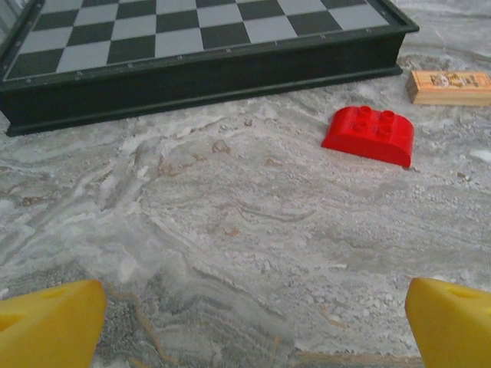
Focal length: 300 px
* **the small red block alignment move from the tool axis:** right 81 millimetres, then up 13 millimetres
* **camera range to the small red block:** 209 millimetres
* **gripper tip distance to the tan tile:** 249 millimetres
